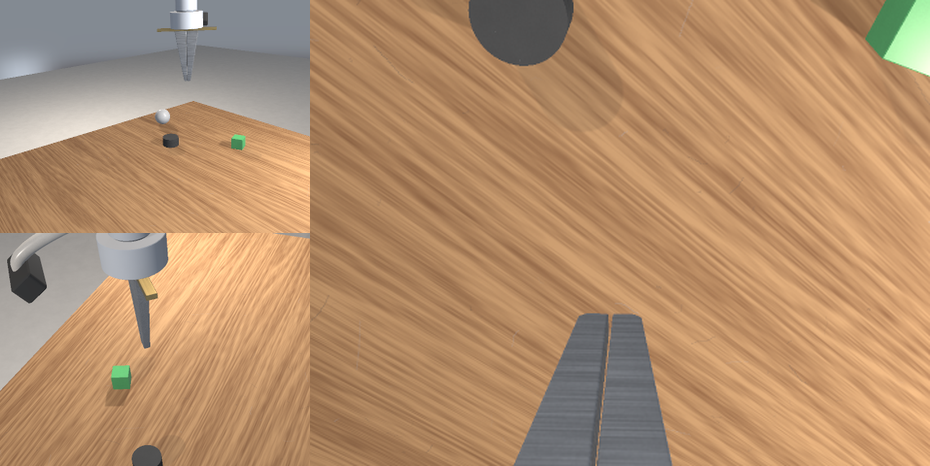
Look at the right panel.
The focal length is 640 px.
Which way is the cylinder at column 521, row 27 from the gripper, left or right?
left
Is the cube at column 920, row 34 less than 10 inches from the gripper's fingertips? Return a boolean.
true
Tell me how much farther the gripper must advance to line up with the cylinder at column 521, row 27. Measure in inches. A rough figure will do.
6 inches
